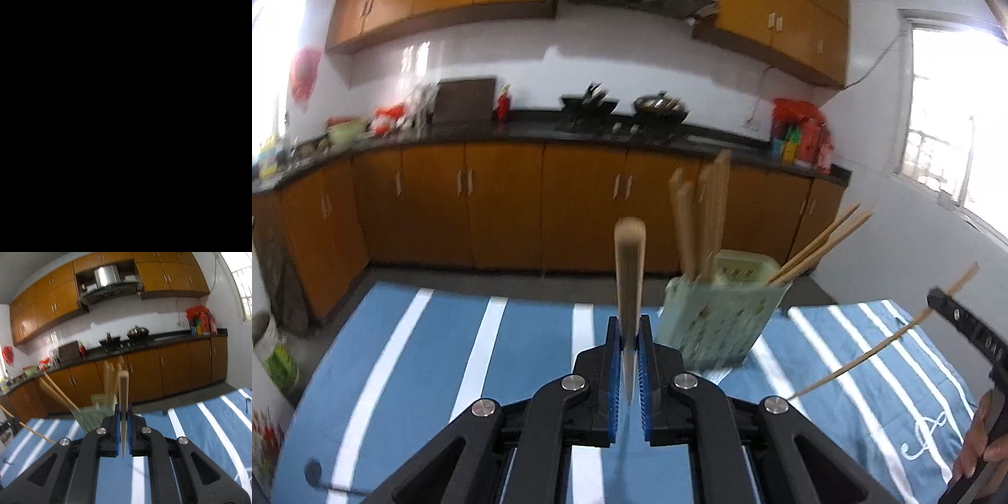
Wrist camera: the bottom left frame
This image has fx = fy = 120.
Tell me the distance from the viewpoint to the spot at [150, 424]. Reply in plain English. Answer: 0.40 metres, roughly.
What's the distance between the spot at [168, 310] and the spot at [132, 376]? Reply in plain English. Answer: Best guess: 1.29 metres.
How far is the spot at [58, 422] to the spot at [99, 307]? Reply in plain English. Answer: About 1.84 metres.
Distance of the spot at [99, 307] from camera < 0.9 metres? (yes/no) Answer: No.
Would you say the spot at [132, 376] or the spot at [209, 425] is farther from the camera? Reply in plain English. Answer: The spot at [132, 376] is farther.
Tell me the distance between the spot at [150, 424] and the spot at [141, 390]. Reply in plain English. Answer: approx 1.15 metres
